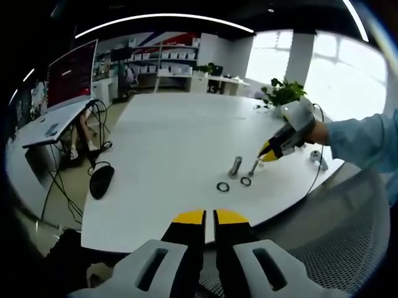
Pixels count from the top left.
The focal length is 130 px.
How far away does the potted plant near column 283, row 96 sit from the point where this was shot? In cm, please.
86.4 centimetres
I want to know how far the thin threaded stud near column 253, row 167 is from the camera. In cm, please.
38.7 centimetres
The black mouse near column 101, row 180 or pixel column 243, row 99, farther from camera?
pixel column 243, row 99
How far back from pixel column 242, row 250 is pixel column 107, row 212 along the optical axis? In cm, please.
17.1 centimetres
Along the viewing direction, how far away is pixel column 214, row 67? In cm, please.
293.8 centimetres
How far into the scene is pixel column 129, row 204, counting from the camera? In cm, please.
26.1 centimetres
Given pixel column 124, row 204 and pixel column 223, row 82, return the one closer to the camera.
pixel column 124, row 204
